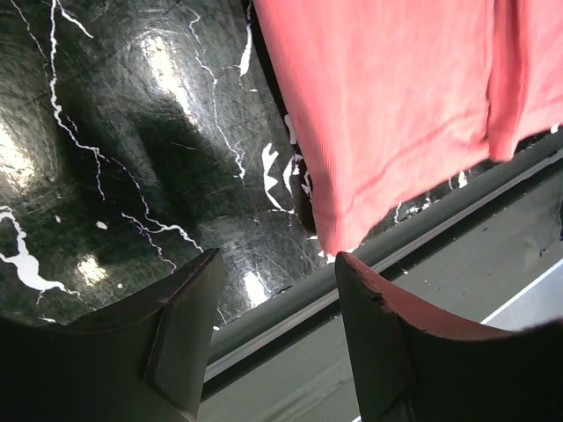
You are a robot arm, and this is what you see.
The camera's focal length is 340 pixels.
From where this photo was taken, how far away is the spot at (516,101)?

about 0.211m

Check which of the spot at (266,293) and the spot at (394,290) is farther from the camera.

the spot at (266,293)

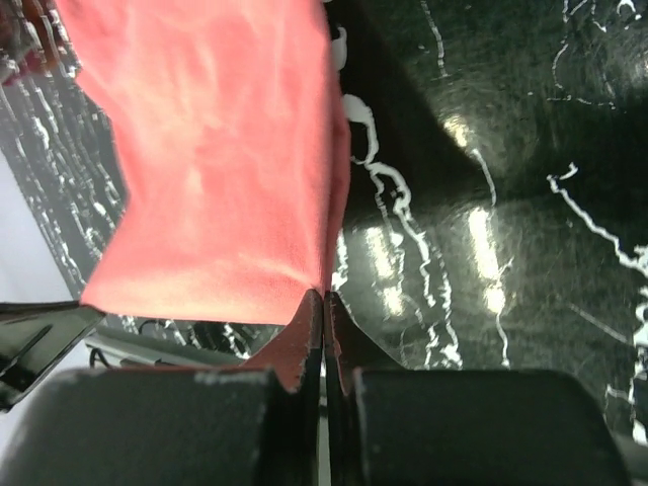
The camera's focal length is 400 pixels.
From where this photo was taken, how far away is the spot at (57,32)?

about 0.374m

Check which of the spot at (468,340) and the spot at (138,329) is farther from the camera.

the spot at (138,329)

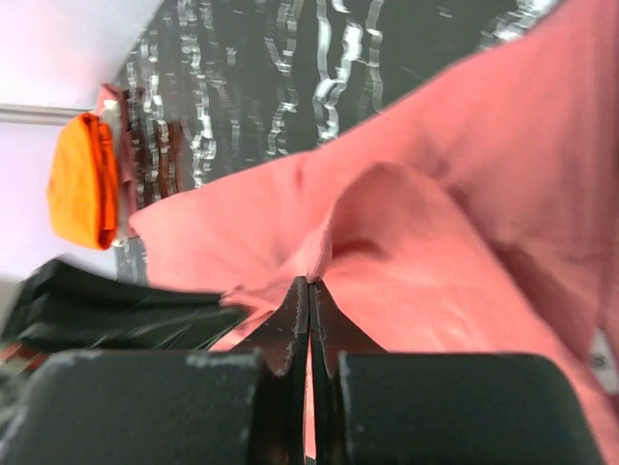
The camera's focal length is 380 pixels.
From where this photo was taken, how far away is the spot at (400,170)?

about 0.188m

Check which of the spot at (178,95) and the spot at (452,347) is farther from the camera.

the spot at (178,95)

